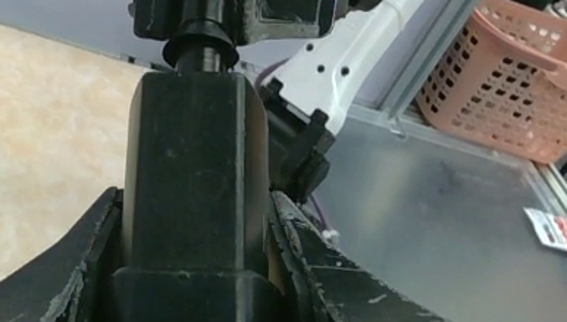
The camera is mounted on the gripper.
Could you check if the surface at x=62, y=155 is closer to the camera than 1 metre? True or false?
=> true
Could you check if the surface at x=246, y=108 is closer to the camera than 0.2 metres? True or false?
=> true
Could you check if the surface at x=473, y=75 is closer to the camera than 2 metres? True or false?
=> true
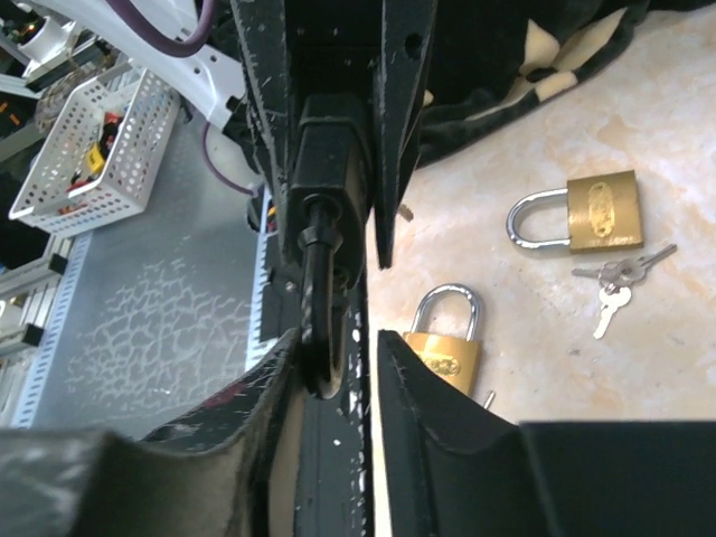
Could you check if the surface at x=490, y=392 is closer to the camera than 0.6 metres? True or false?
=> true
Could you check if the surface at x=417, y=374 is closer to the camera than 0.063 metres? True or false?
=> false
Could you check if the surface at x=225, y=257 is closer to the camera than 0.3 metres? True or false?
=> false
